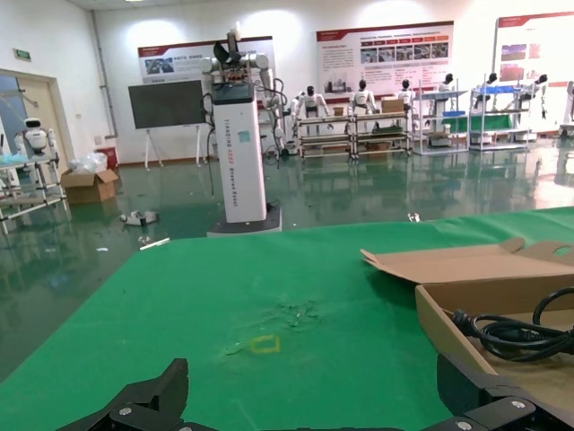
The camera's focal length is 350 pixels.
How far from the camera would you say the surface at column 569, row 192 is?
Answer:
Roughly 3.56 m.
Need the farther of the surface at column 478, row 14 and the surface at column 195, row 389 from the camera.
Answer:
The surface at column 478, row 14.
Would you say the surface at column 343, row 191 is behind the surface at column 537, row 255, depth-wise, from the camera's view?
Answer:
Yes.
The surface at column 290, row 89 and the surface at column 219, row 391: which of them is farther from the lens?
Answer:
The surface at column 290, row 89.
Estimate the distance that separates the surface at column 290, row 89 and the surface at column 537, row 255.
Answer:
Roughly 6.35 m.
